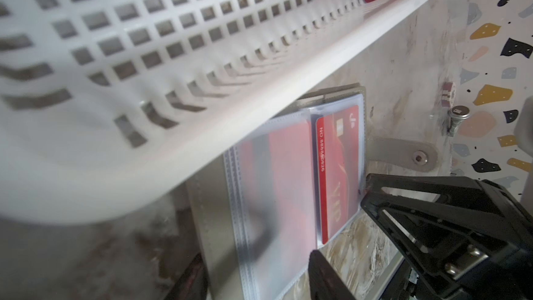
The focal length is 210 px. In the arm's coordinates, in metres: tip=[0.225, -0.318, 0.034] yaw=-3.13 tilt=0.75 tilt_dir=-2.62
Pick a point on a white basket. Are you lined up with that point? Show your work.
White basket: pixel (88, 61)
Where the gripper would land if lowered straight down: (249, 254)
Error right in the image ≈ -0.054 m
Error up in the image ≈ 0.079 m
Image right, in the arm's axes = (cos(yaw), sin(yaw)) = (cos(-3.13), sin(-3.13)) = (-1.000, -0.012)
Image up, in the arm's axes = (-sin(yaw), cos(yaw)) = (0.012, -1.000)
Move = error right * image right + error up * image up = -0.054 * (-1.000, -0.012) + 0.079 * (0.012, -1.000) = (0.055, -0.078) m
New position = tip + move = (0.225, -0.318) + (0.055, -0.078) = (0.280, -0.396) m
Distance to move = sqrt(0.055^2 + (-0.078)^2) = 0.095 m
Lined up (within 0.02 m)? 0.095 >= 0.02, so no
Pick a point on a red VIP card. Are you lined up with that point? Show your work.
Red VIP card: pixel (338, 131)
Where the gripper would land if lowered straight down: (249, 254)
Error right in the image ≈ 0.077 m
Error up in the image ≈ 0.053 m
Image right, in the arm's axes = (cos(yaw), sin(yaw)) = (cos(-3.13), sin(-3.13)) = (-1.000, -0.012)
Image up, in the arm's axes = (-sin(yaw), cos(yaw)) = (0.012, -1.000)
Move = error right * image right + error up * image up = 0.077 * (-1.000, -0.012) + 0.053 * (0.012, -1.000) = (-0.076, -0.054) m
New position = tip + move = (0.225, -0.318) + (-0.076, -0.054) = (0.149, -0.372) m
Distance to move = sqrt((-0.076)^2 + (-0.054)^2) = 0.093 m
Lined up (within 0.02 m)? 0.093 >= 0.02, so no
